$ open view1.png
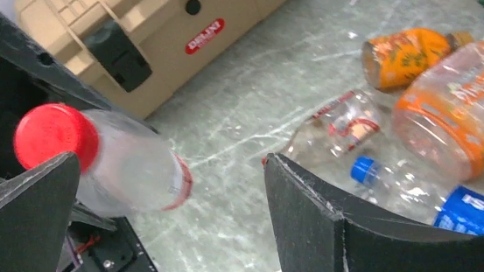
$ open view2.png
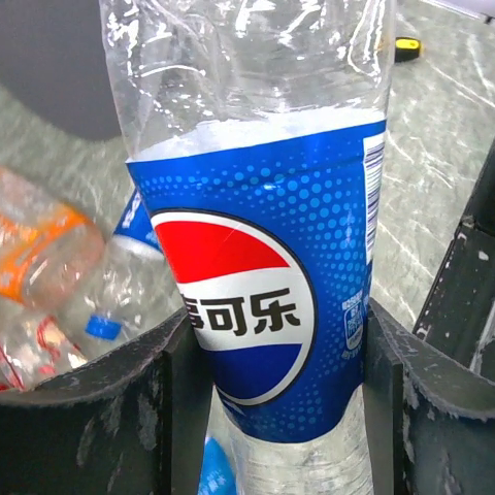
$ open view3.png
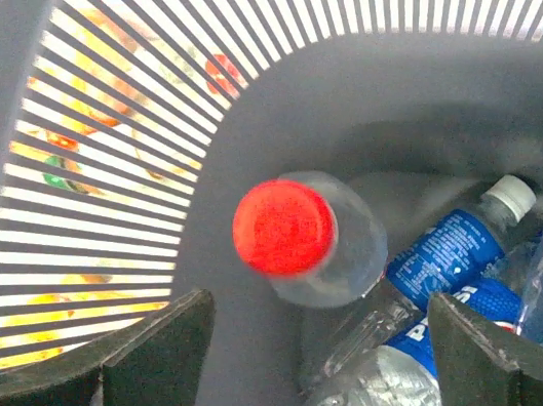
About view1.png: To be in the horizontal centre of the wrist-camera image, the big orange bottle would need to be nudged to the left.
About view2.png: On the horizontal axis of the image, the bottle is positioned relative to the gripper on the left.
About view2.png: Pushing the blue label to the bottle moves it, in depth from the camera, farther
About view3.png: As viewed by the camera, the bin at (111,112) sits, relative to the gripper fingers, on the left.
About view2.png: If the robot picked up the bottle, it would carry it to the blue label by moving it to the right in the frame.
